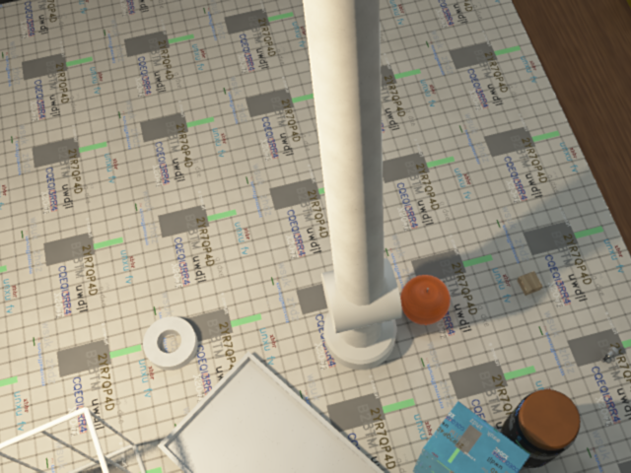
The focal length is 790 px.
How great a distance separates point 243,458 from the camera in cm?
97.8

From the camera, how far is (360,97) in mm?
613

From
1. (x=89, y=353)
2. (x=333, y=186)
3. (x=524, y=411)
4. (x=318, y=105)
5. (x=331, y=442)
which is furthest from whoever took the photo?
(x=89, y=353)

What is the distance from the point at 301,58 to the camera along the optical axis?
1235mm

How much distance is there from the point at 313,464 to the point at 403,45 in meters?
0.65

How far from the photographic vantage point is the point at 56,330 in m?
1.06

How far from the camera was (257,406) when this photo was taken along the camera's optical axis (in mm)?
1004

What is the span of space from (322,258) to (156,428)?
1.017ft

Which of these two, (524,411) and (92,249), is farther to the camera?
(92,249)

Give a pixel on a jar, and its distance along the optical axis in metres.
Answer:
(543, 426), 0.861 metres

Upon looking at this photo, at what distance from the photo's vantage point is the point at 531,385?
100.4 centimetres

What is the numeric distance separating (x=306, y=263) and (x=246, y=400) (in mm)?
202

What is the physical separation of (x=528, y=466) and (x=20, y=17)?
1025mm

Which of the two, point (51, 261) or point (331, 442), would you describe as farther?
point (51, 261)

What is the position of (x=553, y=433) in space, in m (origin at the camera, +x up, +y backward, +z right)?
(-0.214, -0.857, 0.259)

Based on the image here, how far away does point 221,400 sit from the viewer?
1010 millimetres

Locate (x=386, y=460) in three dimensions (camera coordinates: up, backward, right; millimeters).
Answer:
(-275, -972, 88)

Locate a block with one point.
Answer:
(529, 283)

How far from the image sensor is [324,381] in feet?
3.34
